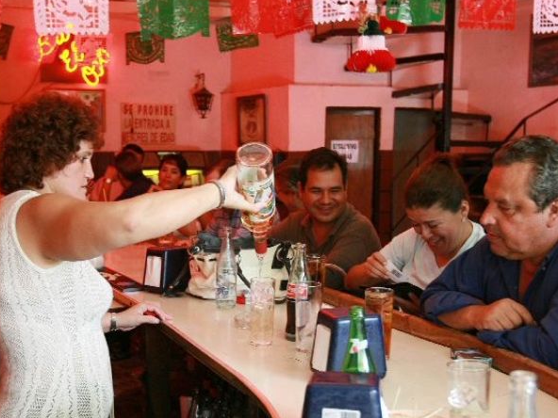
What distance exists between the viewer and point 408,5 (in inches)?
179

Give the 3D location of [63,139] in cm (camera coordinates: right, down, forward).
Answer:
(-58, -19, 187)

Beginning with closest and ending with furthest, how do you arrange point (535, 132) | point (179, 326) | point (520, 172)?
point (520, 172) < point (179, 326) < point (535, 132)

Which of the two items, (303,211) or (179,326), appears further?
(303,211)

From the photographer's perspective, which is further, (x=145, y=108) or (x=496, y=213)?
(x=145, y=108)

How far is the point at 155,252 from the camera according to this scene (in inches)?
119

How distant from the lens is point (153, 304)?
8.41ft

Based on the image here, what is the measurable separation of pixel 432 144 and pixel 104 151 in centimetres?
387

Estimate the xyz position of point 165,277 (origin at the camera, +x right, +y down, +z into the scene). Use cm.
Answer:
(-49, 30, 299)

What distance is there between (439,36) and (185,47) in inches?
121

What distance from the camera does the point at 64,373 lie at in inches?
74.0

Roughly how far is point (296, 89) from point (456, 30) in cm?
224

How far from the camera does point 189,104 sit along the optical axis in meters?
8.63

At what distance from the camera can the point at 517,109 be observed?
25.3 feet

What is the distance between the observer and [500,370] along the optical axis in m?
1.94

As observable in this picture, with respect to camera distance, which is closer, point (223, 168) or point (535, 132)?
point (223, 168)

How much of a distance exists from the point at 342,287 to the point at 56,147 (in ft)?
5.42

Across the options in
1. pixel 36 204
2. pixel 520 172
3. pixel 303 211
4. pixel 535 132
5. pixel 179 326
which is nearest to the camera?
pixel 36 204

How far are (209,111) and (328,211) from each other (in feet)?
18.6

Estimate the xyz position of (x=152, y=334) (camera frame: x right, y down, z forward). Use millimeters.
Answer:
(-538, 534, 2926)

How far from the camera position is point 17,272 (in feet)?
5.79

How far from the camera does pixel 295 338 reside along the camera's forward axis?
2.24 meters

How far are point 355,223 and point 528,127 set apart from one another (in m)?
4.98
